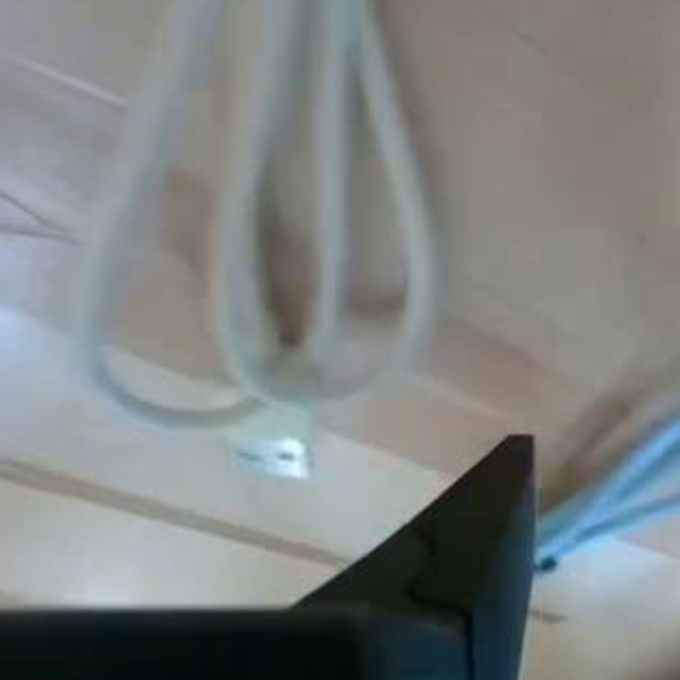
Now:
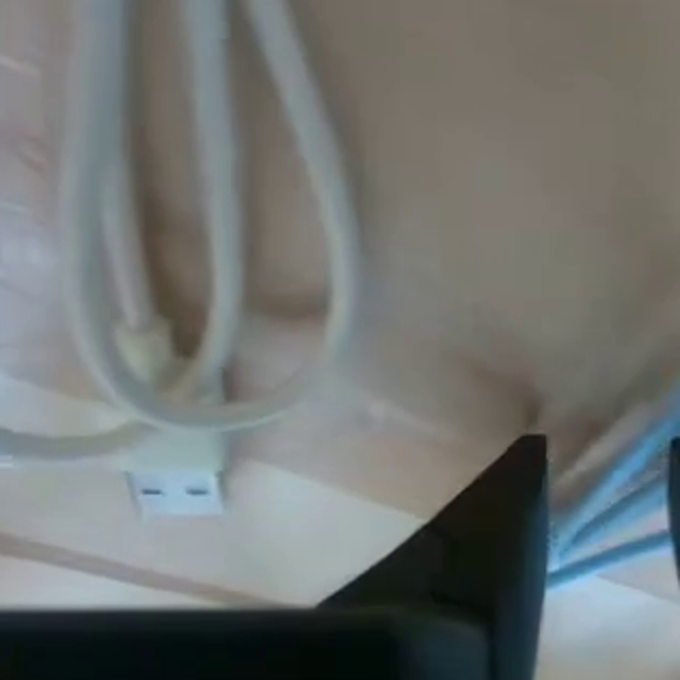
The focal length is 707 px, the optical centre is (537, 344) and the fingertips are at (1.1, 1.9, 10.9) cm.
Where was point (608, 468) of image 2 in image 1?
[637, 443]
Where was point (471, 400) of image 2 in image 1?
[518, 382]
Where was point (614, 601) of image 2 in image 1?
[629, 561]
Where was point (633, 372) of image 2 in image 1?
[660, 362]
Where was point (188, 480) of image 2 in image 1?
[281, 447]
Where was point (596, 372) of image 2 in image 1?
[627, 361]
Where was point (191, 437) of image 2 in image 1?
[291, 410]
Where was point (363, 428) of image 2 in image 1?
[426, 406]
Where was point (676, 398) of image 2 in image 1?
out of view
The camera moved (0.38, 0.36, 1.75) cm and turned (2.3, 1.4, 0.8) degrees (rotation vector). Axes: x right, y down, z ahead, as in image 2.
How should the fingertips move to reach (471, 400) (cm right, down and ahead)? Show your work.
In image 1: (518, 382)
Lens distortion: small
With the camera's turn undone = (518, 382) rotated by (-2.3, -1.4, -0.8) degrees = (501, 411)
Shift in x = 501 - 471 = 30 px
Pixels from centre = 501 - 537 = -36 px
Depth = (focal length * move right - pixels from centre * move ahead) / shift = (707 * 0.38 - (-36) * 1.75) / 30 = (268.66 - (-63)) / 30 = 331.66 / 30 = 11.1 cm
Right of the camera = (x - centre x) * depth / focal length = (471 - 537) * 11.1 / 707 = -1.0 cm
Down from the camera = (y - centre y) * depth / focal length = (400 - 344) * 11.1 / 707 = 0.9 cm
From the fingertips = (right, down, depth) - fingertips = (-1.0, 0.9, 11.1) - (1.1, 1.9, 10.9) = (-2.1, -1.0, 0.2) cm
Is that point where the fingertips would close? maybe
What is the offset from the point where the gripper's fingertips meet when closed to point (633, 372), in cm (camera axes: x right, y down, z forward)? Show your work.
In image 1: (660, 362)
Lens distortion: small
With the camera's turn undone = (660, 362) rotated by (-2.3, -1.4, -0.8) degrees = (643, 389)
Shift in y = 389 - 372 = 17 px
Pixels from centre = 389 - 344 = 45 px
Depth = (focal length * move down - pixels from centre * move ahead) / shift = (707 * 0.36 - 45 * 1.75) / 17 = (254.52 - 78.75) / 17 = 175.77 / 17 = 10.3 cm
Right of the camera = (x - centre x) * depth / focal length = (633 - 537) * 10.3 / 707 = 1.4 cm
Down from the camera = (y - centre y) * depth / focal length = (372 - 344) * 10.3 / 707 = 0.4 cm
From the fingertips = (right, down, depth) - fingertips = (1.4, 0.4, 10.3) - (1.1, 1.9, 10.9) = (0.3, -1.5, -0.6) cm
Is that point where the fingertips would close? maybe
